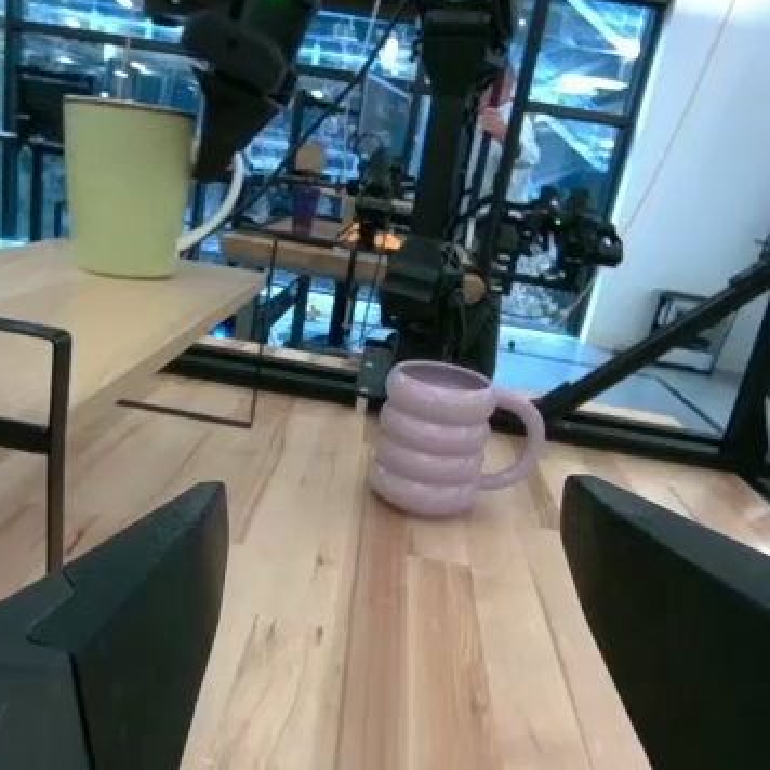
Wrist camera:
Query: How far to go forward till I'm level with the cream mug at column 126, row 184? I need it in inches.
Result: approximately 15.9 inches
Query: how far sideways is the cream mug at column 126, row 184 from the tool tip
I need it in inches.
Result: left by 5.9 inches
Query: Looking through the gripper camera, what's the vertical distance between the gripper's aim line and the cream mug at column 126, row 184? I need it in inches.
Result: up by 0.9 inches
